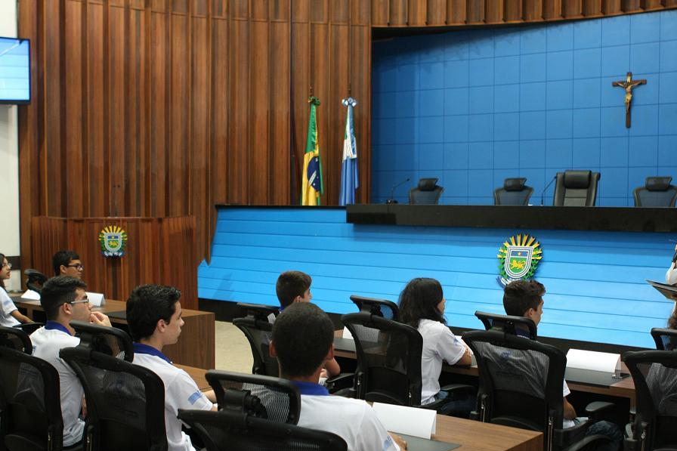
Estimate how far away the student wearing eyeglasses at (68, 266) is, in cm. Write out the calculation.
Edges: (52, 265), (83, 265)
Real span ≈ 22.5 cm
Span in the image = 83 - 52 = 31 px
Focal length ≈ 780 px
Depth = focal length · real span / span in the image = 780 · 22.5 / 31 = 566.1 cm
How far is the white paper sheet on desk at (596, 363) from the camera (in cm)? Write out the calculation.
Edges: (566, 358), (620, 364)
Real span ≈ 25.3 cm
Span in the image = √((620 - 566)² + (364 - 358)²) = 54 px
Depth = focal length · real span / span in the image = 780 · 25.3 / 54 = 365.4 cm
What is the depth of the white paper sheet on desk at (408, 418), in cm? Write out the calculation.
Edges: (371, 407), (437, 416)
Real span ≈ 21.1 cm
Span in the image = √((437 - 371)² + (416 - 407)²) = 67 px
Depth = focal length · real span / span in the image = 780 · 21.1 / 67 = 245.6 cm
